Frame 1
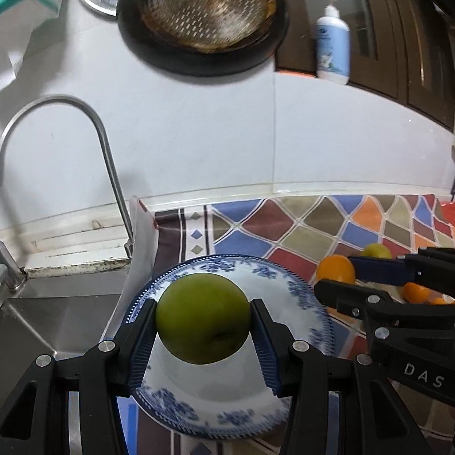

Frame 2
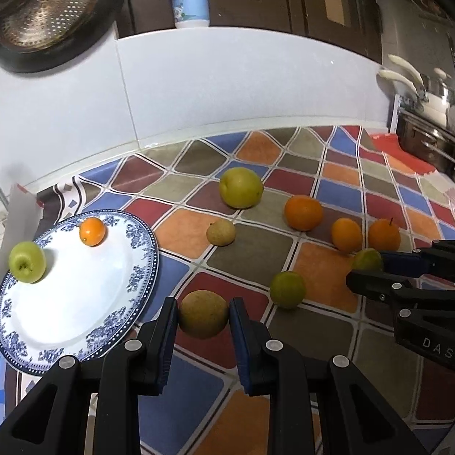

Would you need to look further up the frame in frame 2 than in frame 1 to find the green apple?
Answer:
Yes.
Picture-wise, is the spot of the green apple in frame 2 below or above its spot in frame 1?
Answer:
Above.
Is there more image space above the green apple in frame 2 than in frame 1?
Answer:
No.
